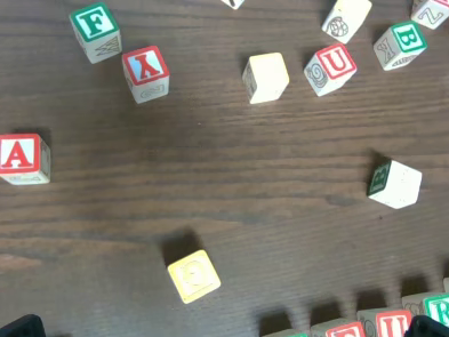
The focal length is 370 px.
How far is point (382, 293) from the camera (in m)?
0.324
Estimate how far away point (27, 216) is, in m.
0.288
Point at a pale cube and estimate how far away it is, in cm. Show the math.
Pixel: (398, 178)
Opposite edges: (374, 176), (417, 194)
Span in pixels = √((417 − 374)² + (194 − 176)²) = 47 px
Physical span ≈ 3.8 cm
Distance = focal length × physical span / span in pixels = 370 × 3.8 / 47 = 29.9 cm
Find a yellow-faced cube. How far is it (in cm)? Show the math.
Pixel: (194, 278)
Opposite edges: (184, 257), (203, 295)
Span in pixels = √((203 − 184)² + (295 − 257)²) = 42 px
Physical span ≈ 3.0 cm
Distance = focal length × physical span / span in pixels = 370 × 3.0 / 42 = 26.4 cm
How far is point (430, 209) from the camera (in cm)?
34.8
